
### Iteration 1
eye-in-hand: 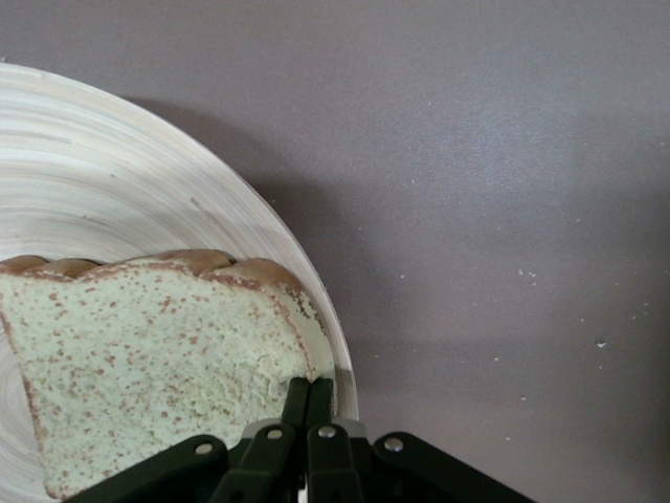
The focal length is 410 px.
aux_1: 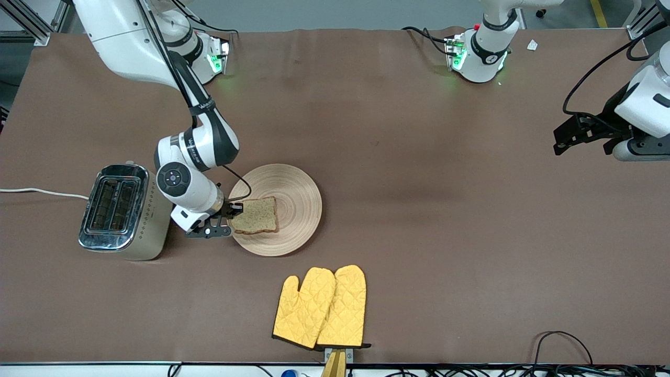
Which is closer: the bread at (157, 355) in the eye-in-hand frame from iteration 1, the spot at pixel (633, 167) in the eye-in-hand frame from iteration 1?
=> the bread at (157, 355) in the eye-in-hand frame from iteration 1

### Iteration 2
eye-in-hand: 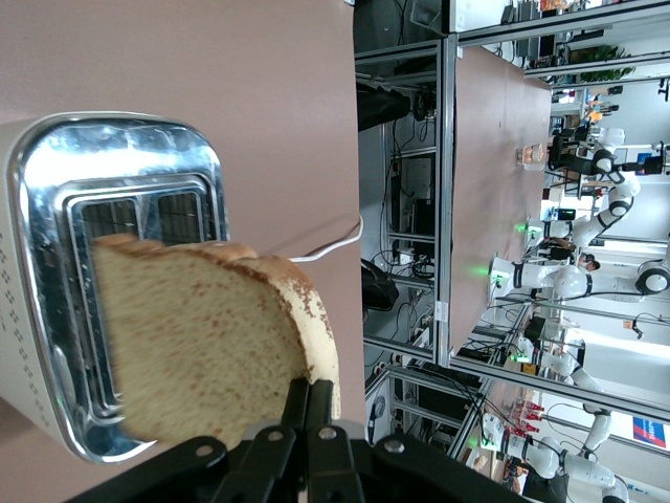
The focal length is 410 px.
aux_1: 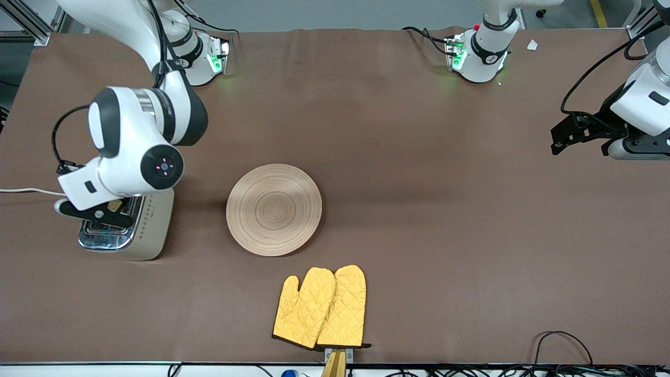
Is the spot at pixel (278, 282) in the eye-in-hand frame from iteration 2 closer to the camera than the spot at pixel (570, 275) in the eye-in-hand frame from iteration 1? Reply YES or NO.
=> YES
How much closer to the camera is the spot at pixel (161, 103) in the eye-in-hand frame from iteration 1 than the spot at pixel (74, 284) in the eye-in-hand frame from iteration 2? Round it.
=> 7 cm
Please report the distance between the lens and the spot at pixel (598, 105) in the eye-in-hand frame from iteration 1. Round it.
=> 19 cm
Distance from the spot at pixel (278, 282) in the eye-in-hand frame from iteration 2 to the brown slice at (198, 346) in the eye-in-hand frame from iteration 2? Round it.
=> 6 cm
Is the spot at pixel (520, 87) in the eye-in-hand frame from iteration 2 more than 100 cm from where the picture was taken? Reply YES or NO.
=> YES
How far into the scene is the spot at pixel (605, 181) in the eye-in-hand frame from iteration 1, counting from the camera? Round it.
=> 19 cm
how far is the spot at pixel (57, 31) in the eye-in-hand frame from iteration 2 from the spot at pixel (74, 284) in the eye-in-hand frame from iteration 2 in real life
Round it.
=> 28 cm
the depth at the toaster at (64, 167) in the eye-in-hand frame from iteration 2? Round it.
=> 24 cm
